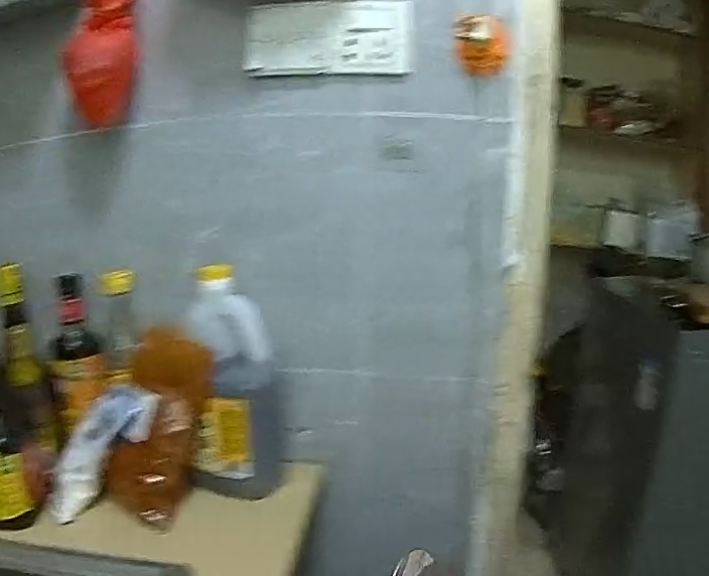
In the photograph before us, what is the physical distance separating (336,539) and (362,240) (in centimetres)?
39.1

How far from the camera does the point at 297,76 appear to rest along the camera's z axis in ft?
2.164

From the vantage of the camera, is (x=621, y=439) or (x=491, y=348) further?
(x=621, y=439)

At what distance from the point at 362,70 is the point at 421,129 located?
9.1 cm

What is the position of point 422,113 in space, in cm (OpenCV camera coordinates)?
(7.1, -19.3, 65.6)

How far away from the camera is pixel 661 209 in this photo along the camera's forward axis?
1829 mm

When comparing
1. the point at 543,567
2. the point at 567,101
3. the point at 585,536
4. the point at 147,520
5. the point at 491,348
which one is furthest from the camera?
the point at 567,101

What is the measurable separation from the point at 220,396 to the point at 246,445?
6.1cm

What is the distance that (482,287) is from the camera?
690 mm

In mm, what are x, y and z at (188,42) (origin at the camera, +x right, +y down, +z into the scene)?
(-187, -292, 663)

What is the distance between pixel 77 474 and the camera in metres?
0.613

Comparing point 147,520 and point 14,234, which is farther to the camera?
point 14,234

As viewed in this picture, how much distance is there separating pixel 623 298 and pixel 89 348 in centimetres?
108.9

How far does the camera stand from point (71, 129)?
69.8 cm

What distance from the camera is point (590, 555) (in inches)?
53.19

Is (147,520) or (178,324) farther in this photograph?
(178,324)

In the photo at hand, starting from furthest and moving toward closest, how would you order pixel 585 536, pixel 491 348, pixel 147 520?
pixel 585 536 → pixel 491 348 → pixel 147 520

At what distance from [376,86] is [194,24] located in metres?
0.221

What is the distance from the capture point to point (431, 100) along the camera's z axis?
652 millimetres

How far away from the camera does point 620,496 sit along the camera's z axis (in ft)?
4.010

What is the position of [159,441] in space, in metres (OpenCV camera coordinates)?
(-0.204, 0.152, 0.608)

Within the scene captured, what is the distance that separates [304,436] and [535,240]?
0.363m

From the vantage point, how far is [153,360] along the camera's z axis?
65.0 cm
